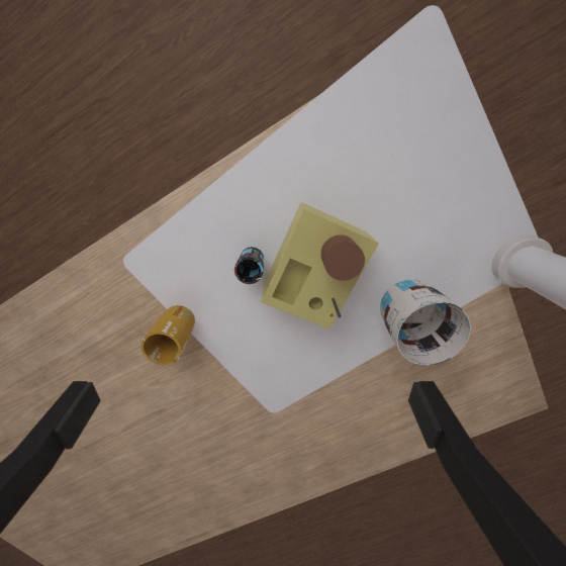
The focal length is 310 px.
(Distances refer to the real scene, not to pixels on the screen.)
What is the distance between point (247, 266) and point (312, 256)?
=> 131 mm
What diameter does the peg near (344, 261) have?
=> 54 mm
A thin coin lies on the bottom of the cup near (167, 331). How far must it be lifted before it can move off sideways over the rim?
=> 93 mm
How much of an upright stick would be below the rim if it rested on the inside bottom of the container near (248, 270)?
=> 57 mm
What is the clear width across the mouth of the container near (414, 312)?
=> 108 mm
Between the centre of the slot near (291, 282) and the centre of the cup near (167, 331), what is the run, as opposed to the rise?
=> 230 mm
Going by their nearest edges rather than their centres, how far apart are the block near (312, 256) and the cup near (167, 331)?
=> 142 mm
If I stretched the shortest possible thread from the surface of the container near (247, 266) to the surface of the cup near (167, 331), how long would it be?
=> 130 mm
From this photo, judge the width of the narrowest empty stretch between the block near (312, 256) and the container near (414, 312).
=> 83 mm
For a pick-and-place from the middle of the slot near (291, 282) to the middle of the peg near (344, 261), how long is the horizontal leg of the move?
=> 83 mm
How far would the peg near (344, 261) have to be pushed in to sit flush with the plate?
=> 41 mm
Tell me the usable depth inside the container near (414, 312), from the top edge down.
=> 100 mm
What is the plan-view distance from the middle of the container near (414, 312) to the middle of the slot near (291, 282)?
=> 229 mm
